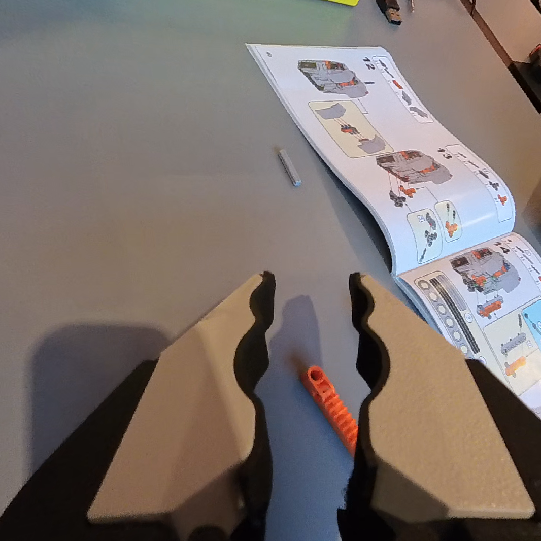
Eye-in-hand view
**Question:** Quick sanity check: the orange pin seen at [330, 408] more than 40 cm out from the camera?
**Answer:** nope

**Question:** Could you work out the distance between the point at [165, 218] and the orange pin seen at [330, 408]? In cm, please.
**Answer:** They're about 11.4 cm apart.

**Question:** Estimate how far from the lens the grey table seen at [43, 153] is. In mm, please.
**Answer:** About 198 mm from the camera.

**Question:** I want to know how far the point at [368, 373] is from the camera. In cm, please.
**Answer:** Around 10.2 cm.

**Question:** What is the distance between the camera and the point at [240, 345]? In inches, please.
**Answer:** Looks like 3.9 in.

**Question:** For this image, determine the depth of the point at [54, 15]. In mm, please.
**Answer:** Roughly 242 mm.

